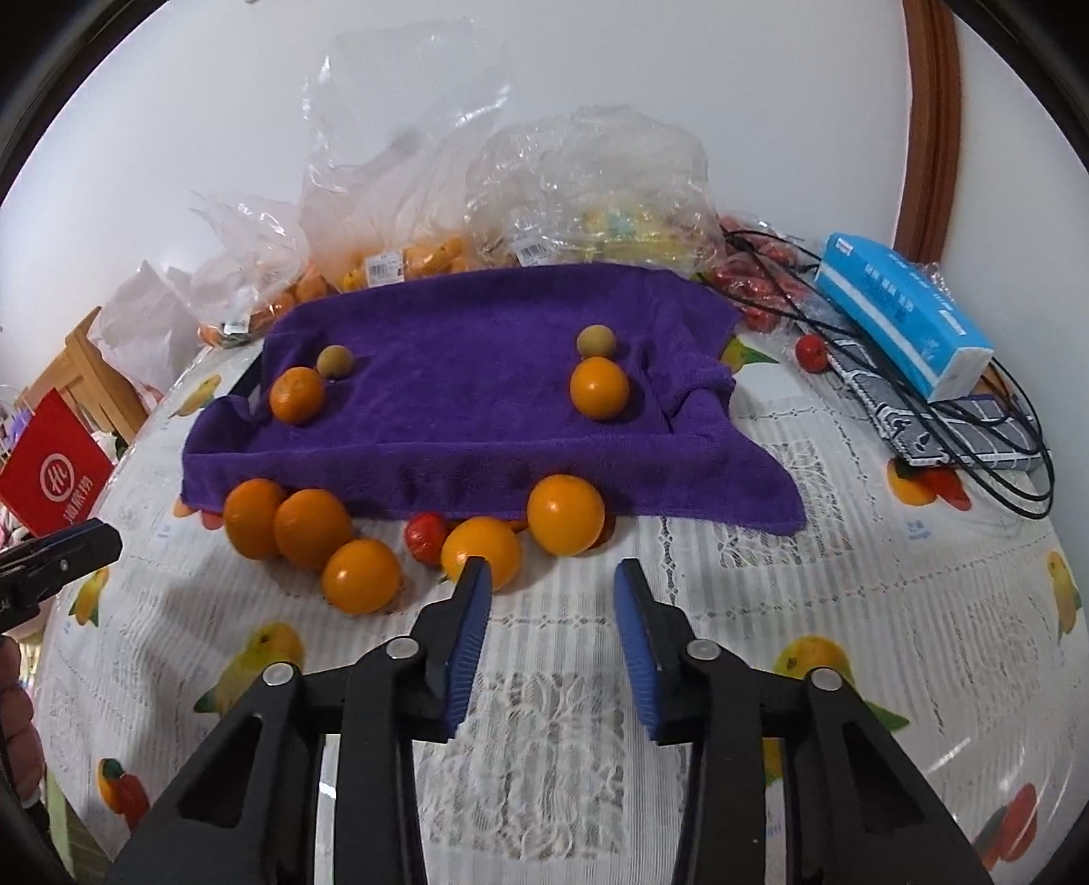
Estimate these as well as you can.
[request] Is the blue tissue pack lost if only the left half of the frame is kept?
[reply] yes
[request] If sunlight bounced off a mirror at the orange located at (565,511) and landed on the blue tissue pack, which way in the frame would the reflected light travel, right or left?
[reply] right
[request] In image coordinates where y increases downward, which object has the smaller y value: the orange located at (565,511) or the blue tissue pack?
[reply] the blue tissue pack
